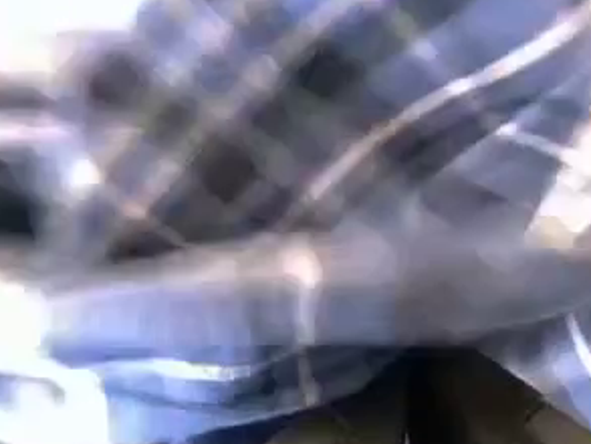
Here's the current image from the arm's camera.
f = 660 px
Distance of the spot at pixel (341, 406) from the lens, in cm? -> 7.1
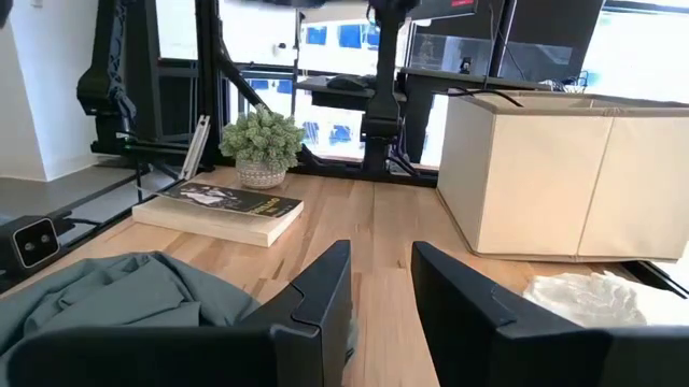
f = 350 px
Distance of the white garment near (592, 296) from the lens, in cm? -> 33.2
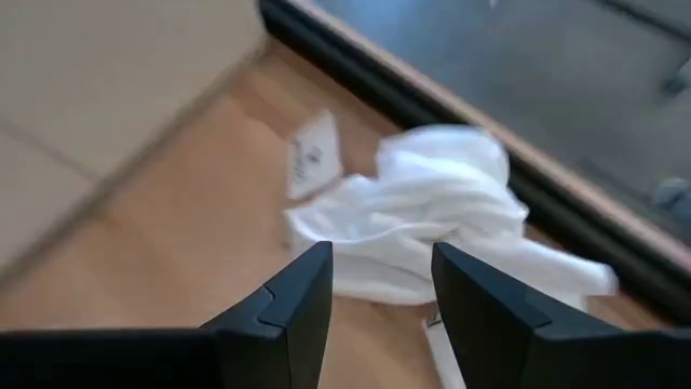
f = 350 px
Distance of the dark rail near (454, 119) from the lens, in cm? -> 21.0
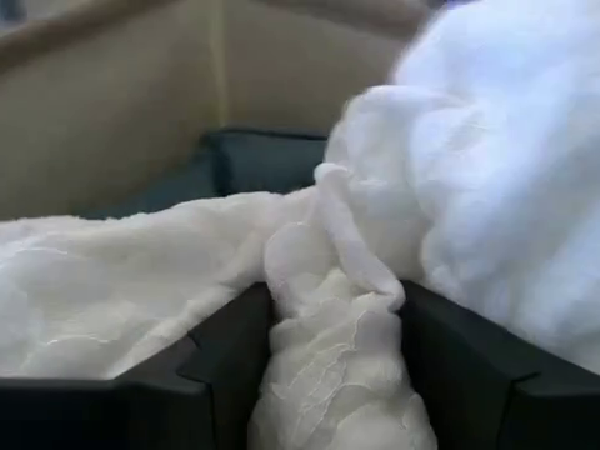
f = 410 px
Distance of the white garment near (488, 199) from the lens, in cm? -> 8.1
